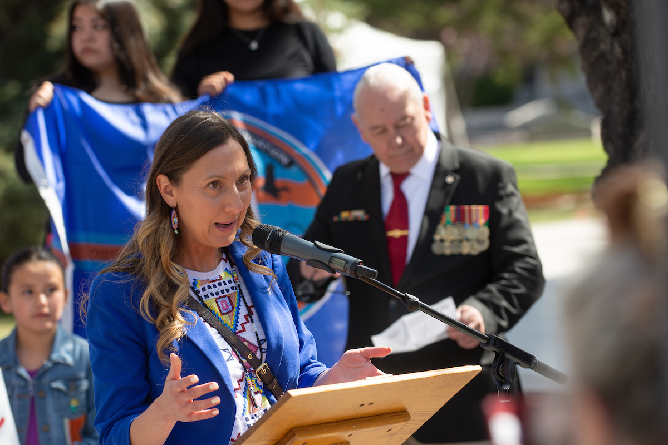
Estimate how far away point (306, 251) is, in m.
3.877
